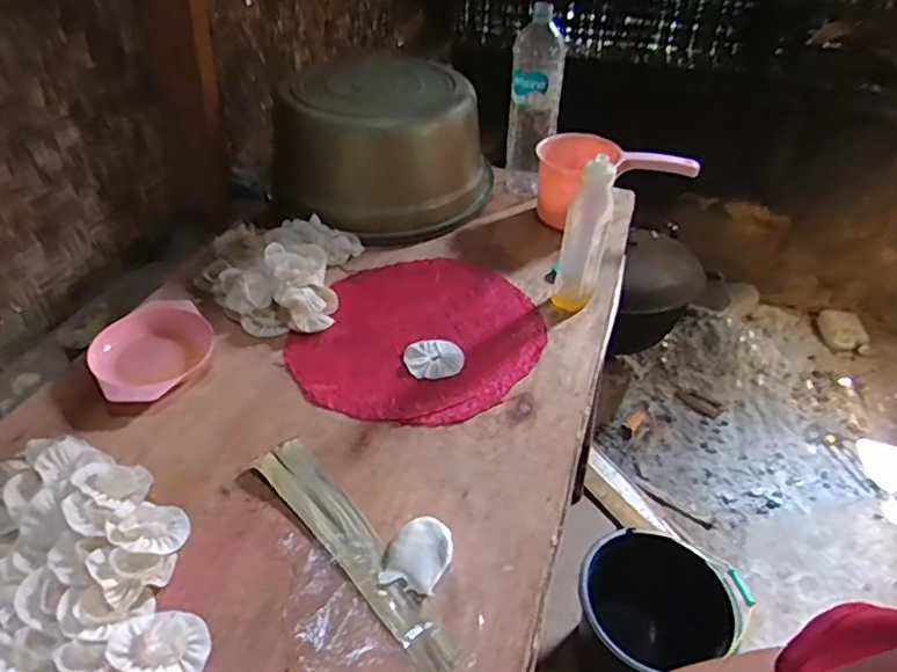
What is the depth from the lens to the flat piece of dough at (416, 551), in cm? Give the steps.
Opposite edges: (430, 516), (408, 591)
True span across the view ≈ 7.6 cm
Span in the image = √((430 − 408)² + (591 − 516)²) = 78 px
Focal length ≈ 650 px
Distance from the camera = focal length × true span / span in the image = 650 × 7.6 / 78 = 63.3 cm
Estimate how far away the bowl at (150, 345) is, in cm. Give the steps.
Opposite edges: (100, 390), (208, 321)
True span across the view ≈ 16.5 cm
Span in the image = √((208 − 100)² + (390 − 321)²) = 128 px
Distance from the camera = focal length × true span / span in the image = 650 × 16.5 / 128 = 83.8 cm
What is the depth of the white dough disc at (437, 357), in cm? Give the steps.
Opposite edges: (402, 359), (465, 359)
True span across the view ≈ 8.4 cm
Span in the image = 465 − 402 = 63 px
Distance from the camera = focal length × true span / span in the image = 650 × 8.4 / 63 = 86.7 cm
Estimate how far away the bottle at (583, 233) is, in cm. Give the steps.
Opposite edges: (604, 155), (567, 312)
True span across the view ≈ 22.4 cm
Span in the image = √((604 − 567)² + (312 − 155)²) = 161 px
Distance from the camera = focal length × true span / span in the image = 650 × 22.4 / 161 = 90.4 cm
